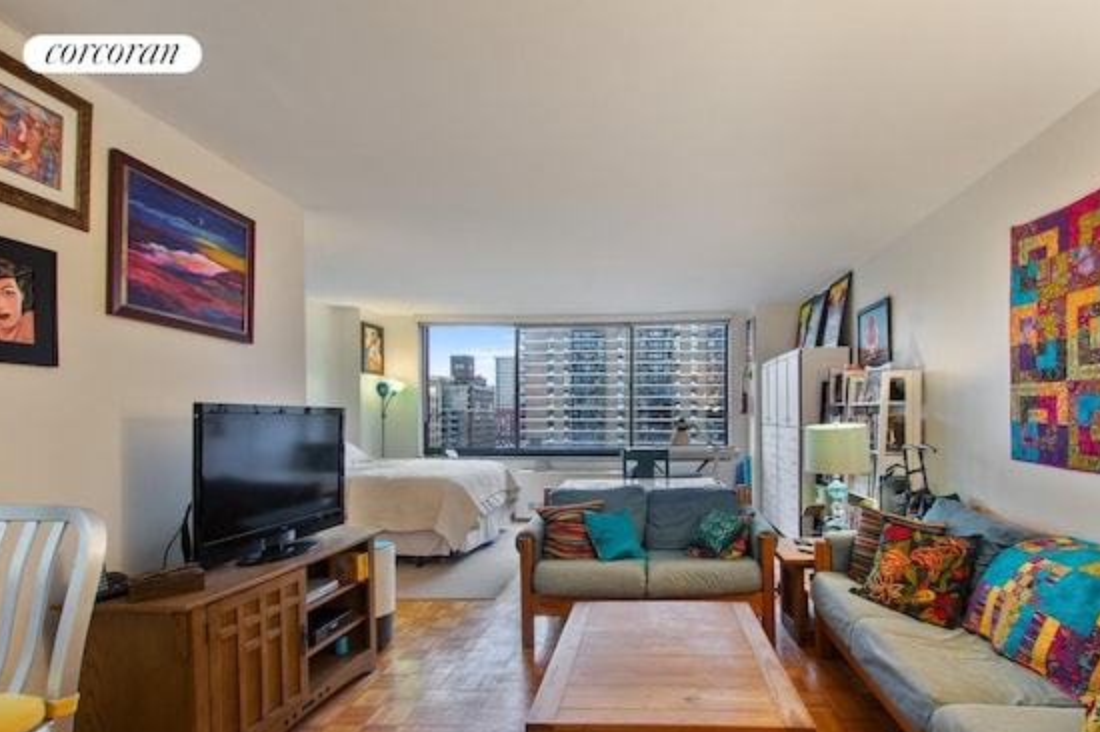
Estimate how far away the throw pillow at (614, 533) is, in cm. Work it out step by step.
Opposite edges: (584, 513), (644, 557)
Real size ~ 43.7 cm
Size in pixels = sqrt((644 - 584)**2 + (557 - 513)**2) = 74 px
Focal length ~ 590 px
Depth = focal length * real size / size in pixels = 590 * 43.7 / 74 = 348.4 cm
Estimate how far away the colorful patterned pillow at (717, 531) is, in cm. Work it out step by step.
Opposite edges: (691, 538), (748, 538)
Real size ~ 33.1 cm
Size in pixels = 748 - 691 = 57 px
Depth = focal length * real size / size in pixels = 590 * 33.1 / 57 = 342.6 cm
